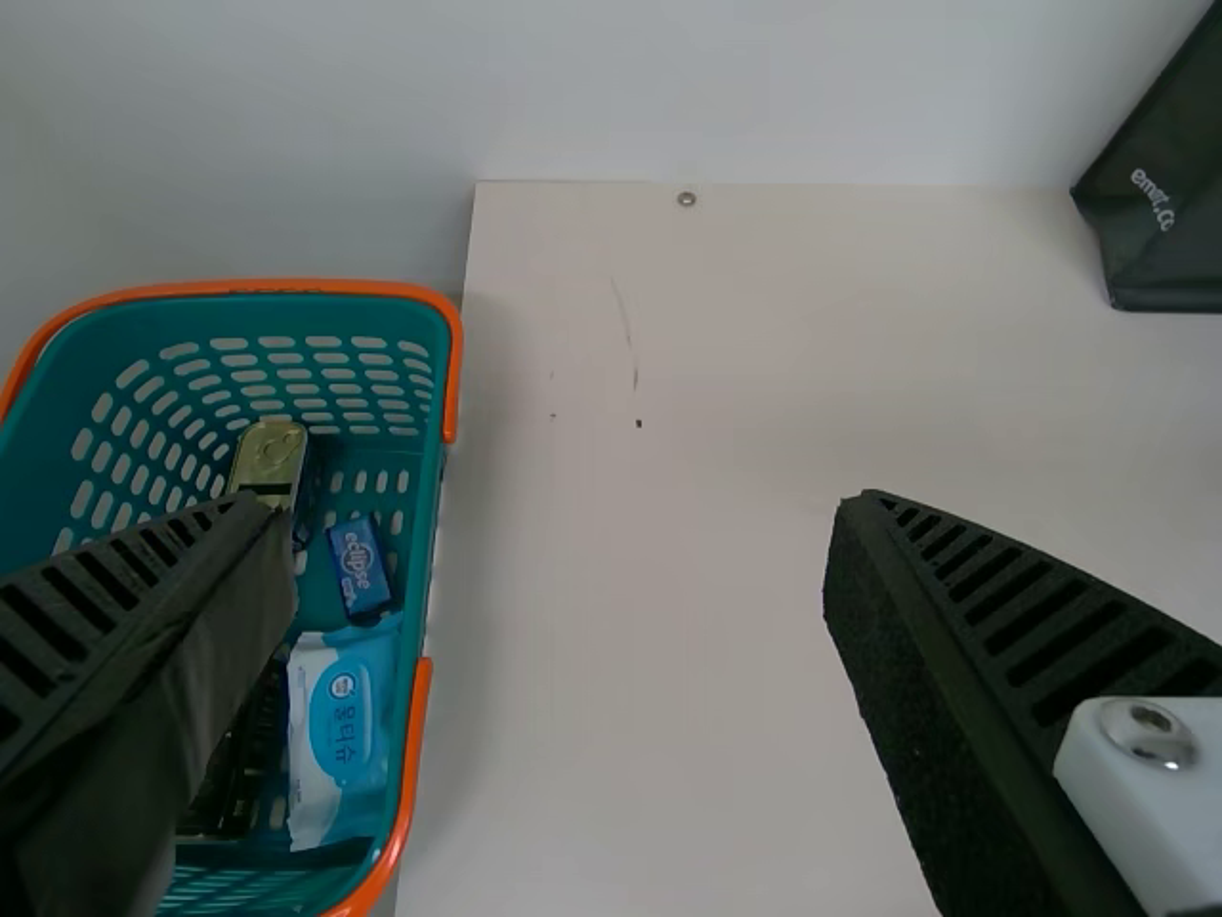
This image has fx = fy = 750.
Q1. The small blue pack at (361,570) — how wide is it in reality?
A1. 3.6 centimetres

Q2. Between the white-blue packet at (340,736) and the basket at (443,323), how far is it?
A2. 27.7 centimetres

